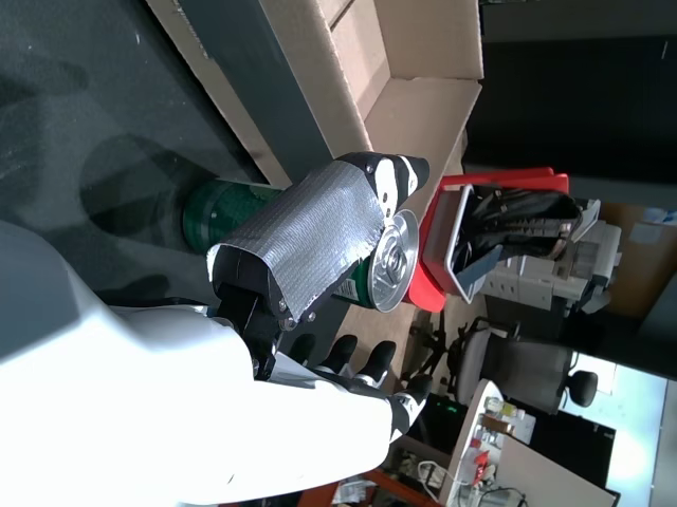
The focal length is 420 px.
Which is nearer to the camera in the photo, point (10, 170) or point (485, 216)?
point (10, 170)

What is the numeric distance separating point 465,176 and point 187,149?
124.2cm

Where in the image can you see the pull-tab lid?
(395, 273)

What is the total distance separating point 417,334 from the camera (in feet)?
10.280

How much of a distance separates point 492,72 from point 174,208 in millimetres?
3019

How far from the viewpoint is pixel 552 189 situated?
1.304 metres

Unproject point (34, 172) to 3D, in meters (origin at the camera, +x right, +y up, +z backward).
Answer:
(-0.128, 0.035, -0.172)

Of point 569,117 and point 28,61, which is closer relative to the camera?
point 28,61

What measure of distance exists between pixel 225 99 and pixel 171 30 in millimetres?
41

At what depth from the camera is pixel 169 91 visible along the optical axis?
8.55 inches

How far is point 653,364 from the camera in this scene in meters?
4.452

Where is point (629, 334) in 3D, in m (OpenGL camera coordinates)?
(3.161, -0.855, -4.495)

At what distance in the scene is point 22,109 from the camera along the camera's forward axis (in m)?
0.164

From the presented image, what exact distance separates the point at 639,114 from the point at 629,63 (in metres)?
0.352

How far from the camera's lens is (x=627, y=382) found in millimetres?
4313

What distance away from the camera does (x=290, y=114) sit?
0.217m

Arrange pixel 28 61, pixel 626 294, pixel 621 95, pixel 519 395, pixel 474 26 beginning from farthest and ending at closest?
pixel 626 294 → pixel 519 395 → pixel 621 95 → pixel 474 26 → pixel 28 61

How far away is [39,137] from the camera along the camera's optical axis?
171 millimetres
